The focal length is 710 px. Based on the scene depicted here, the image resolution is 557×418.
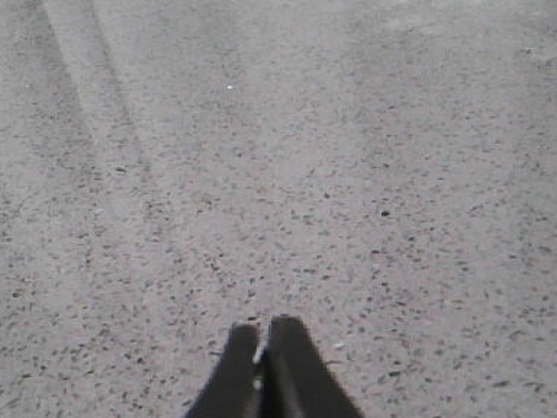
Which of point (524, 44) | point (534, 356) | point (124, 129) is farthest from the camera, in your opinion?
point (524, 44)

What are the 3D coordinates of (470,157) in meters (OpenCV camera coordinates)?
(0.084, -0.023, 0.310)

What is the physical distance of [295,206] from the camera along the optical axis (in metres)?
0.294

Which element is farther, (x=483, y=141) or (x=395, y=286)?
(x=483, y=141)

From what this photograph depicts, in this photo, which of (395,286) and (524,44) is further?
(524,44)

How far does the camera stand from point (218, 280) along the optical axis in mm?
258

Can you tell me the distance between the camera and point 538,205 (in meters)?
0.275

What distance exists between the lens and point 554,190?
28.1 cm

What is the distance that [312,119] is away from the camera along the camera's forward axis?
36.0cm

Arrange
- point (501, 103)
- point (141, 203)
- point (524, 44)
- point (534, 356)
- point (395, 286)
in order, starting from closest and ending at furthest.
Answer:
1. point (534, 356)
2. point (395, 286)
3. point (141, 203)
4. point (501, 103)
5. point (524, 44)

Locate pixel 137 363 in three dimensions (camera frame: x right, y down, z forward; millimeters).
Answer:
(-45, 49, 228)

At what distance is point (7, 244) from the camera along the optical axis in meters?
0.295

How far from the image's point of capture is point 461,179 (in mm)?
296

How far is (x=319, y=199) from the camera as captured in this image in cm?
29.6

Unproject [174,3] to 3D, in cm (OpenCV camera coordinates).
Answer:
(-8.4, -16.6, 56.9)

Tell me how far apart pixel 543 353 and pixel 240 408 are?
0.494ft

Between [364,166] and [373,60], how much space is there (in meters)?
0.126

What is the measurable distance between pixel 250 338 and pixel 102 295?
0.163m

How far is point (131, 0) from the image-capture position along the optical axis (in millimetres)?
589

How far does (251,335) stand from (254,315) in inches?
5.22

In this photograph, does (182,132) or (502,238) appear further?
(182,132)

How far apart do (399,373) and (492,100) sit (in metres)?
0.188

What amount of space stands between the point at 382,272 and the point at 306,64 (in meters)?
0.206
